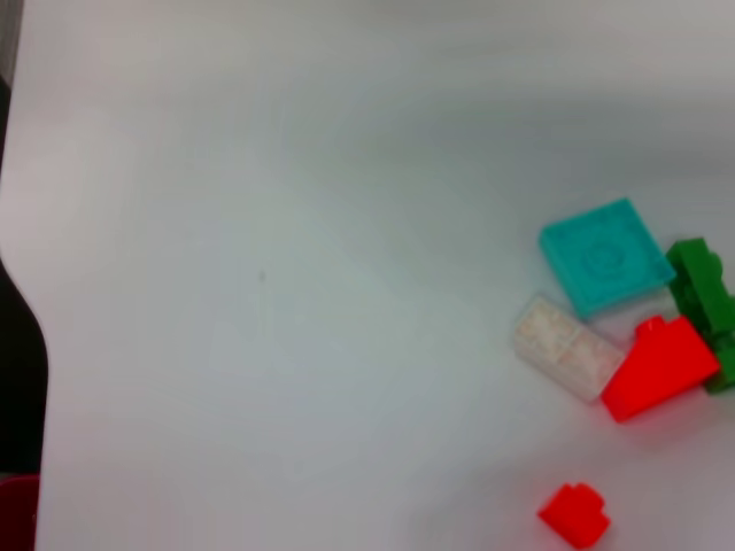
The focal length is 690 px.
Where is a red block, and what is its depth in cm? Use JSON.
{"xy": [670, 361], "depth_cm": 20.7}
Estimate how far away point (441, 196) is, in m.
0.249
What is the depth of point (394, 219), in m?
0.245
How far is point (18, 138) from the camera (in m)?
0.262
